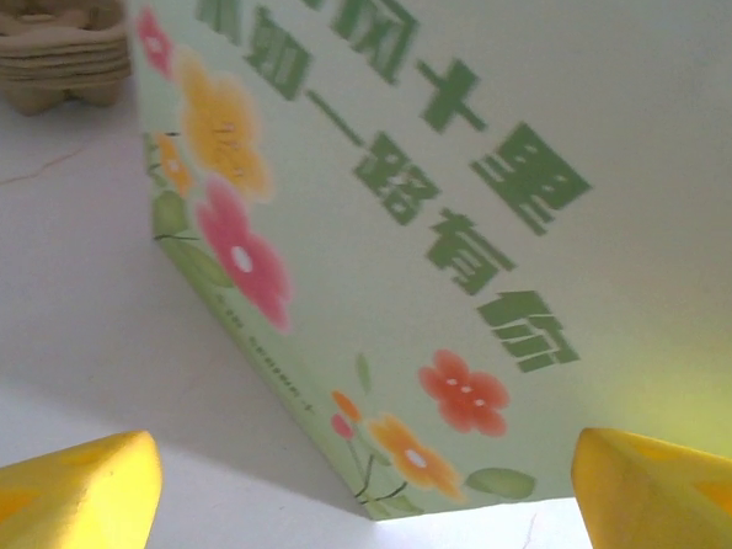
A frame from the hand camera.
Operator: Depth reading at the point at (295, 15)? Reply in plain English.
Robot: 0.109 metres.
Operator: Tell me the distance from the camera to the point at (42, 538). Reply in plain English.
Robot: It's 0.061 metres away.
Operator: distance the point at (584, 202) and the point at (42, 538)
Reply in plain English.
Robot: Somewhere around 0.095 metres.
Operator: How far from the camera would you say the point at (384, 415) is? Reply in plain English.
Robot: I'd estimate 0.183 metres.
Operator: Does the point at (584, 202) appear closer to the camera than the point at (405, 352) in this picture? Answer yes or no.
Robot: yes
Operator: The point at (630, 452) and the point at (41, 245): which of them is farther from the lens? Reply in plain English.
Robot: The farther one is the point at (41, 245).
